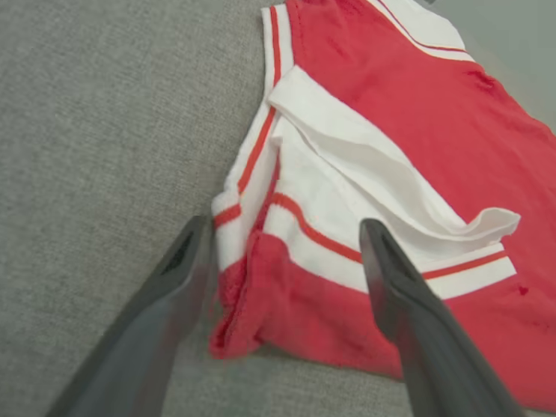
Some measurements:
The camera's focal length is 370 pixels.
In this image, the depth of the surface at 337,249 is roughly 143 mm.
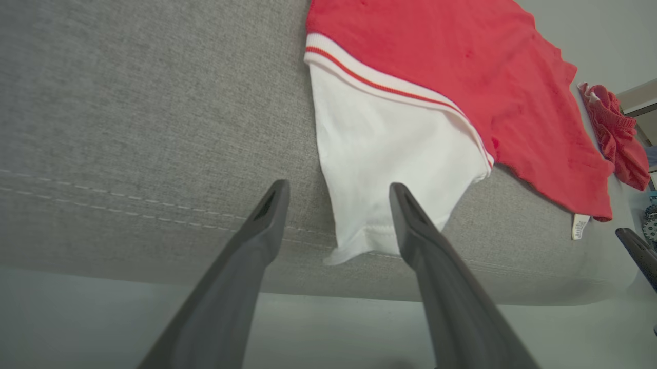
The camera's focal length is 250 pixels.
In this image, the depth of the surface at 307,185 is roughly 133 mm.
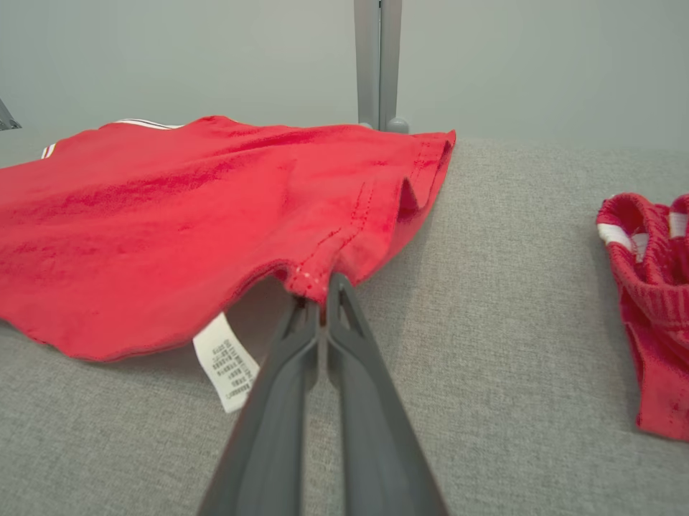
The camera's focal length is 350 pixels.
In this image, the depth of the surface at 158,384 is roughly 167 mm.
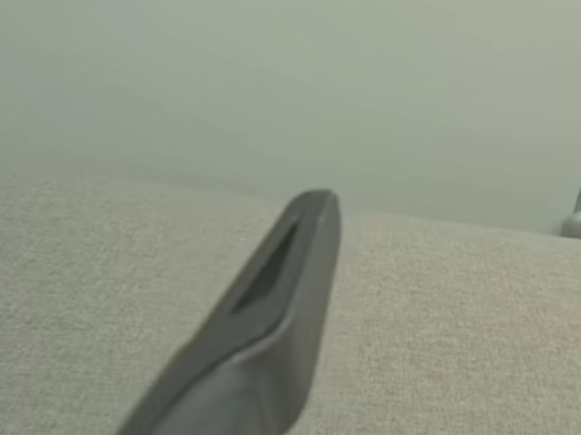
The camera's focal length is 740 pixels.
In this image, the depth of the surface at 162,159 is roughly 755 mm.
